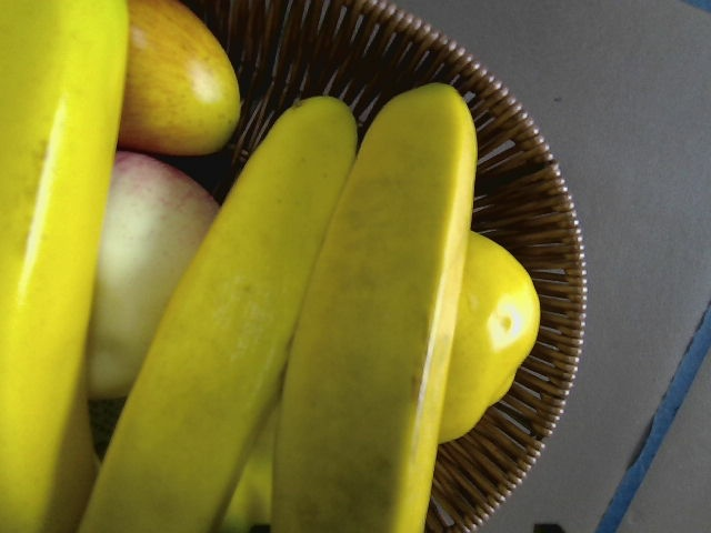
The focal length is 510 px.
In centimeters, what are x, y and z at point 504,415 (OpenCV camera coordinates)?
(6.0, 6.1, 20.9)

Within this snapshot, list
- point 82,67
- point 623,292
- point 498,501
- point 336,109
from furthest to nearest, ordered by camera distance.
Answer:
point 623,292, point 498,501, point 336,109, point 82,67

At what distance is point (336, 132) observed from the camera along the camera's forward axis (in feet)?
0.515

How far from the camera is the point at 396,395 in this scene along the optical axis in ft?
0.386

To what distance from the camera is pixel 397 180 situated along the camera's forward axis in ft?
0.450

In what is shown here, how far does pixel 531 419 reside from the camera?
0.200m

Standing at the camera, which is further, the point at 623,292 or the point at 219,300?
the point at 623,292

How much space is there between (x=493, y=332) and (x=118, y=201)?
117 mm

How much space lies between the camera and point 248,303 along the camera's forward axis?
135mm

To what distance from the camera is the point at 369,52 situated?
0.178m

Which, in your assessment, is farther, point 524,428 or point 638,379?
point 638,379

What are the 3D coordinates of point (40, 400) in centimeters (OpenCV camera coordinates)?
(-7.3, 3.1, 11.8)

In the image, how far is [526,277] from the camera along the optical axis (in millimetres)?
172

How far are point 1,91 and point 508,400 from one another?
0.627ft

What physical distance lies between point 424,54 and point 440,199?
6.6cm

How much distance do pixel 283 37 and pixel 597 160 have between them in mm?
141

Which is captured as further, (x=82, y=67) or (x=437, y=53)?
(x=437, y=53)

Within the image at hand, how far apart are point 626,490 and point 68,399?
252mm

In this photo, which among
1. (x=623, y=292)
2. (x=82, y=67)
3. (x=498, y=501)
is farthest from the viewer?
(x=623, y=292)

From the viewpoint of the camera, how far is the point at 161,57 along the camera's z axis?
0.155 metres

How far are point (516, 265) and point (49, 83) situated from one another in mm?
141

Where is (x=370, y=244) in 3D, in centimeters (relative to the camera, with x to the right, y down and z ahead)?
(0.3, -0.5, 13.1)

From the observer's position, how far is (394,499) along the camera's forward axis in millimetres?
115
